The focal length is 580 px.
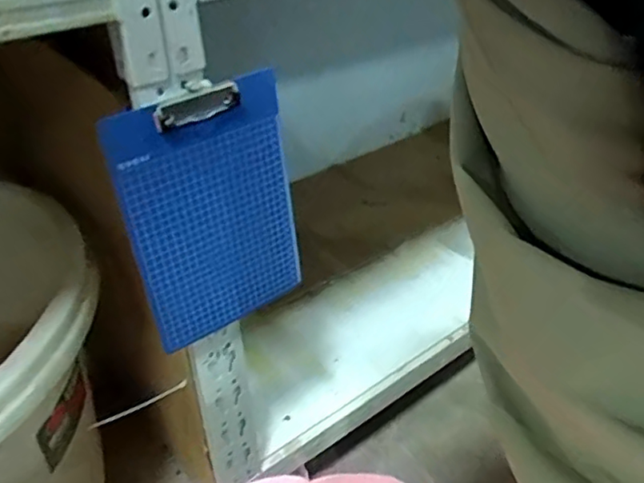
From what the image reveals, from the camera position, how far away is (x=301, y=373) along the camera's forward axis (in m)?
1.075

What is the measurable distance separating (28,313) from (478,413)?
877 mm

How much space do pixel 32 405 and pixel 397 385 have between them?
0.650 meters

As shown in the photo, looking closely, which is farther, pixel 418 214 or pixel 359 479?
pixel 418 214

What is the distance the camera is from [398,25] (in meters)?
1.032

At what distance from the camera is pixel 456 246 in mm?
1260

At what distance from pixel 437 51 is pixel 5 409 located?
52.98 inches

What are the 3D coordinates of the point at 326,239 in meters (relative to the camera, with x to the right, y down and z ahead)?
(0.011, -0.005, 1.372)

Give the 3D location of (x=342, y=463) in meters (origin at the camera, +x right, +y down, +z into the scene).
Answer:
(0.040, 0.425, 1.109)

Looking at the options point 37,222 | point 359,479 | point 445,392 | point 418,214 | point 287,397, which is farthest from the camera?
point 418,214

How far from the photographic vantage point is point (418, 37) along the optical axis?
3.710ft

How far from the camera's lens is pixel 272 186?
0.681 meters

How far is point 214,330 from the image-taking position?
72.3 cm

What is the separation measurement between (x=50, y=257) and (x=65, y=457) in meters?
0.345

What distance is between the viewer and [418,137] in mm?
1586

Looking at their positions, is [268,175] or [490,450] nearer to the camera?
[268,175]

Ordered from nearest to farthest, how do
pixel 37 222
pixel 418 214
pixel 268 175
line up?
pixel 268 175 < pixel 37 222 < pixel 418 214

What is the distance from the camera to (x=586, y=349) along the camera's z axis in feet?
0.800

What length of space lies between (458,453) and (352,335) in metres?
0.297

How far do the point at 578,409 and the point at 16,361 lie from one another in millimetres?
581

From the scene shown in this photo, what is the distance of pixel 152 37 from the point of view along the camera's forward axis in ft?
1.633

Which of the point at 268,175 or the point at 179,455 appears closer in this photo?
the point at 268,175

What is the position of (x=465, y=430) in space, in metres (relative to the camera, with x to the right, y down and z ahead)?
(0.281, 0.372, 1.139)
